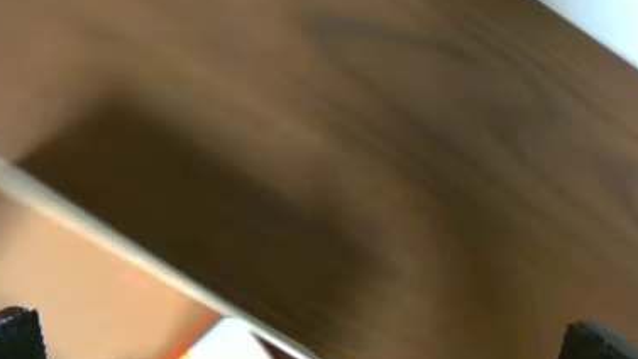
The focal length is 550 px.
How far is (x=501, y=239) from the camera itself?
1.145 ft

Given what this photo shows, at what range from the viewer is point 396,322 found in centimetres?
32.4

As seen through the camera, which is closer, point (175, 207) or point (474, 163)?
point (175, 207)

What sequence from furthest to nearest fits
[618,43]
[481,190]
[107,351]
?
[618,43] > [481,190] > [107,351]

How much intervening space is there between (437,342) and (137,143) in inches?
8.15

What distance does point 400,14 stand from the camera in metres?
0.347

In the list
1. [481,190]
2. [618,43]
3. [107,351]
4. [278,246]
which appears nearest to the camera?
[107,351]

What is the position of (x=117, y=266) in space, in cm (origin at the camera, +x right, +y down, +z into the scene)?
(-10.6, 4.5, 28.5)

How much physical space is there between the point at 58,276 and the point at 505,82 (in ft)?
0.959

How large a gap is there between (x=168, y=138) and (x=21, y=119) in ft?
0.250

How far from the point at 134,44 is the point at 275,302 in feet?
0.535

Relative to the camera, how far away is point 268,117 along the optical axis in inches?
12.45

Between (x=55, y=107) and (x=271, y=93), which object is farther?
(x=271, y=93)

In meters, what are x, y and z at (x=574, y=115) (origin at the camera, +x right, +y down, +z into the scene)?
(0.172, -0.043, 0.374)

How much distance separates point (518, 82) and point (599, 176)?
84mm

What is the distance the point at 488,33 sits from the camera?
363 millimetres

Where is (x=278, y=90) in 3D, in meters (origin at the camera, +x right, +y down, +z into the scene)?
(-0.024, -0.052, 0.319)

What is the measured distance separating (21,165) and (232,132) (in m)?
0.112

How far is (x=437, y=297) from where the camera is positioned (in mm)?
333

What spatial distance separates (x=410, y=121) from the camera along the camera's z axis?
1.119 feet

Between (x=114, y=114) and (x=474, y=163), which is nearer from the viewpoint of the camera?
(x=114, y=114)

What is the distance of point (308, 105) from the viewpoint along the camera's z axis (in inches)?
12.76

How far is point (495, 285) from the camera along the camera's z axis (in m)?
0.344
